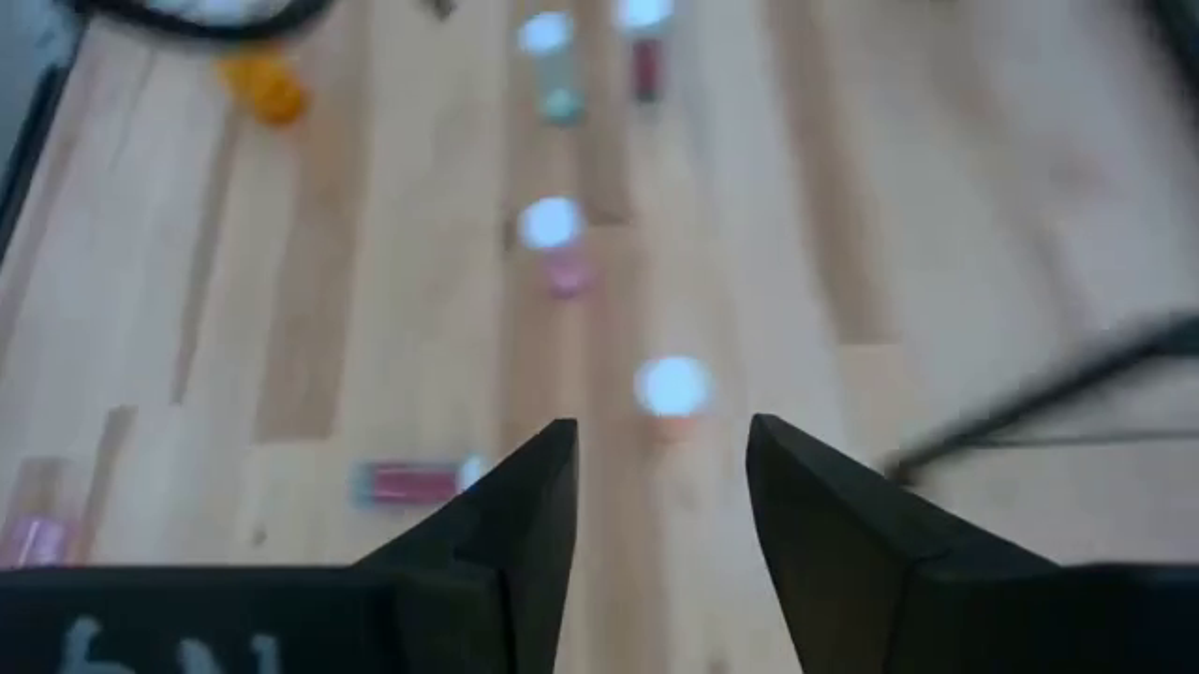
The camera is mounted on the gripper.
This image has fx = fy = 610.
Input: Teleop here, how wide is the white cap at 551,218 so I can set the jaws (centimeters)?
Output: 3cm.
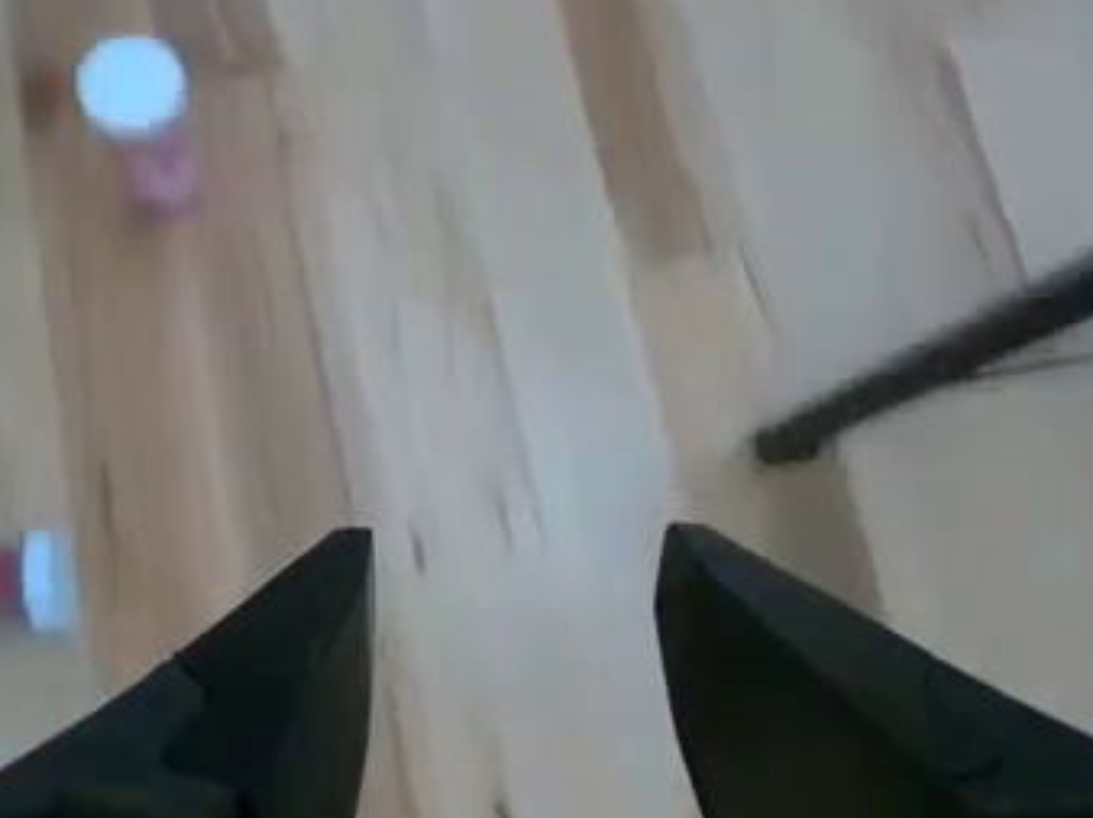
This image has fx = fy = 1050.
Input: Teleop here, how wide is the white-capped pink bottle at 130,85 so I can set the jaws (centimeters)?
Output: 2cm.
